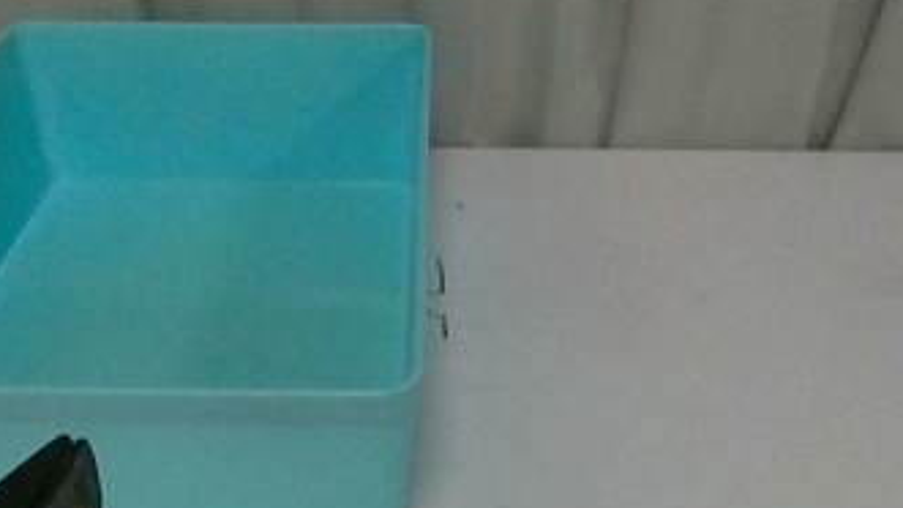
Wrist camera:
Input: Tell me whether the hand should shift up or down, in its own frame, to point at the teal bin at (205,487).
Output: down
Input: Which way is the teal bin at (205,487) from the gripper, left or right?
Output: left
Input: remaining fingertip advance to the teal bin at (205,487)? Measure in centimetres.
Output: around 19.4cm
